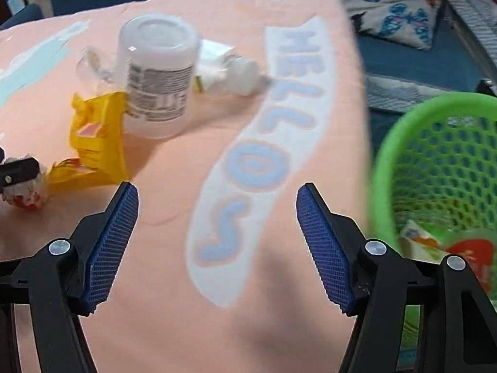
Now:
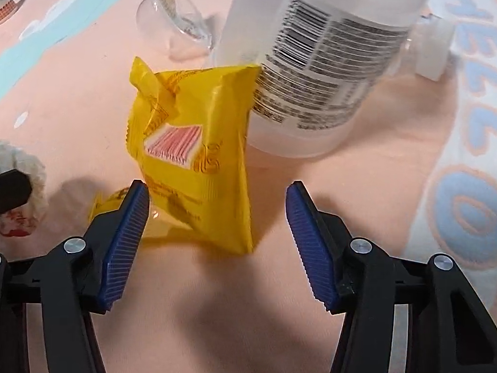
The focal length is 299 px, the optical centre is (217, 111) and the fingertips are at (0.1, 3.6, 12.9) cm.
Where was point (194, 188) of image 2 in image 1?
[97, 146]
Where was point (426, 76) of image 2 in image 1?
[239, 94]
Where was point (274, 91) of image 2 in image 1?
[132, 102]
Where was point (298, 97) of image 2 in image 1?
[141, 104]
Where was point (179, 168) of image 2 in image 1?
[90, 138]
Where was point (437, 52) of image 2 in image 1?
[240, 79]
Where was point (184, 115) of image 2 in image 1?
[95, 118]
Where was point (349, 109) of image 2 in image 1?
[169, 110]
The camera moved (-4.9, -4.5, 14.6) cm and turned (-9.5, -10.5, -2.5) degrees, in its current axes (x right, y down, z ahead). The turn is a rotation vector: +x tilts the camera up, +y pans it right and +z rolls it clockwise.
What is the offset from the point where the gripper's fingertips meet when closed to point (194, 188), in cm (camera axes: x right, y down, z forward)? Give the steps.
Match in image 1: (97, 146)
Lens distortion: small
Corrected for the turn = (97, 146) rotated by (9.5, 10.5, 2.5) degrees = (157, 92)
Parallax in y = 92 - 188 = -96 px
Pixels from centre = 92 - 111 = -19 px
Depth = (focal length × move down - pixels from centre × move ahead) / parallax = (299 × (-4.5) - (-19) × 14.6) / (-96) = (-1345.5 - (-277.4)) / (-96) = -1068.1 / (-96) = 11.1 cm
Right of the camera = (x - centre x) × depth / focal length = (194 - 217) × 11.1 / 299 = -0.9 cm
Down from the camera = (y - centre y) × depth / focal length = (188 - 111) × 11.1 / 299 = 2.9 cm
From the fingertips = (right, down, depth) - fingertips = (-0.9, 2.9, 11.1) - (0.1, 3.6, 12.9) = (-1.0, -0.7, -1.8) cm
Between the fingers? maybe
